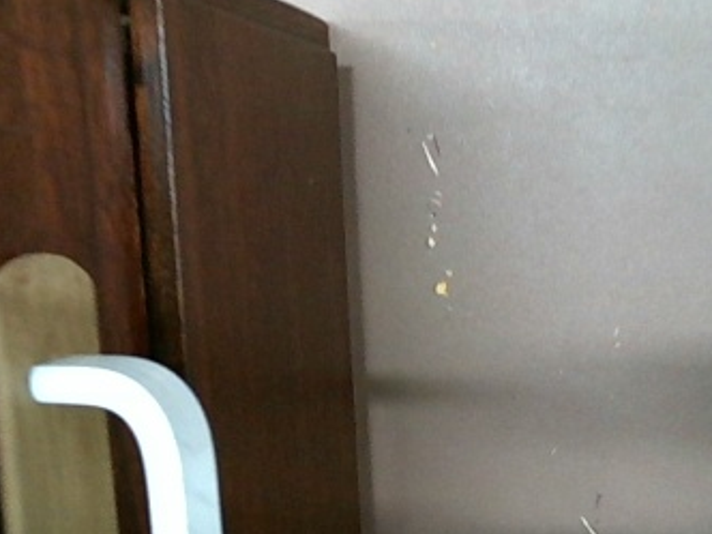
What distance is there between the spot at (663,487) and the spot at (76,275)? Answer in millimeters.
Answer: about 198 millimeters
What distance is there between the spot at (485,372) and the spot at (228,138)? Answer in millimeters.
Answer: about 124 millimeters
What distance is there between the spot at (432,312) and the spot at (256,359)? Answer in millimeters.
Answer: about 82 millimeters
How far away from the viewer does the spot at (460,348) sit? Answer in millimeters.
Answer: about 288 millimeters
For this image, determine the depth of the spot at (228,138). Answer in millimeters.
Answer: about 219 millimeters
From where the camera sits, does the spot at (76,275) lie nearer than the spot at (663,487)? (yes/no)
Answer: yes
